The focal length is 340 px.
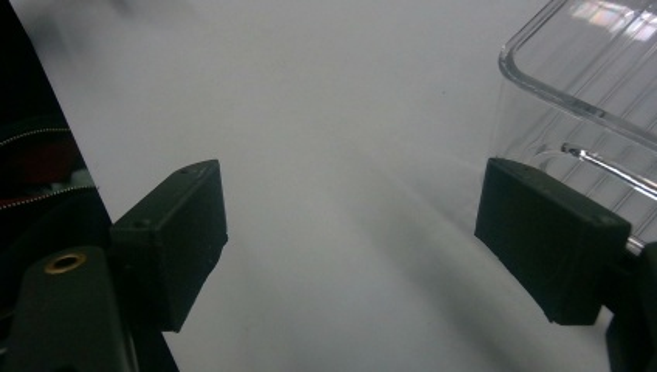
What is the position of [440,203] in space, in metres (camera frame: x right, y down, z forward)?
(0.050, 0.008, 0.150)

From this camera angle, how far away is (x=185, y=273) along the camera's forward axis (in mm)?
75

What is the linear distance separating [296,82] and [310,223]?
94 millimetres

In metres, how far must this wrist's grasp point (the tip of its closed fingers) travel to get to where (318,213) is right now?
0.056

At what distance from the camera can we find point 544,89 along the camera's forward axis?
0.518 ft

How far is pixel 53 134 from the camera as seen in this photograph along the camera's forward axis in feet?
0.912

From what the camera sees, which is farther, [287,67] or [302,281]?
[287,67]

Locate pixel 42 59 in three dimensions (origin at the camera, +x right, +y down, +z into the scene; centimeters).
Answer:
(-27.4, -12.1, 32.1)

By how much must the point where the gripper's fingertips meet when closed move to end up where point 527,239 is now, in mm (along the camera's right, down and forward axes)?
(41, 7, -29)

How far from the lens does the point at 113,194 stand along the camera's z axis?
0.215 m

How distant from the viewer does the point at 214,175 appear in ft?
0.303

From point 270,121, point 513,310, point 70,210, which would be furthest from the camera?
point 70,210

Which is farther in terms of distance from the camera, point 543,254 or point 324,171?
point 324,171

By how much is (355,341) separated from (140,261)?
9.8 centimetres

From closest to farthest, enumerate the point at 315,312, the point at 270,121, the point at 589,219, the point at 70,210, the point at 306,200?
1. the point at 589,219
2. the point at 315,312
3. the point at 306,200
4. the point at 270,121
5. the point at 70,210

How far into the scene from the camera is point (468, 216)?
144 mm

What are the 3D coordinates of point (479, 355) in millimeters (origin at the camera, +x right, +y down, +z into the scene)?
(55, 62, 122)

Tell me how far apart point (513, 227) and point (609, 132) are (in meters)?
0.093

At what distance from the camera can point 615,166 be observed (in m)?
0.133

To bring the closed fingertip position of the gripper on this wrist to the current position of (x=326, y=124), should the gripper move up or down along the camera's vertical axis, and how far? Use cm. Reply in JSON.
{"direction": "up", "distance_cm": 4.1}

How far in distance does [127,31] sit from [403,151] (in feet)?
0.919

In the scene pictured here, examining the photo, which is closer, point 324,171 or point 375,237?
point 375,237

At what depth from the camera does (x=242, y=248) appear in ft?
0.561

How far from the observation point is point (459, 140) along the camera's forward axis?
0.161 m

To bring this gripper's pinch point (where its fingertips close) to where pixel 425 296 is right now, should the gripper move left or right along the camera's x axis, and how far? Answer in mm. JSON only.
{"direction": "right", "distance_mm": 31}

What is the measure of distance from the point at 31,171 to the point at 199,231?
0.925 feet

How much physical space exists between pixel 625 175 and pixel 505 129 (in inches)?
1.87
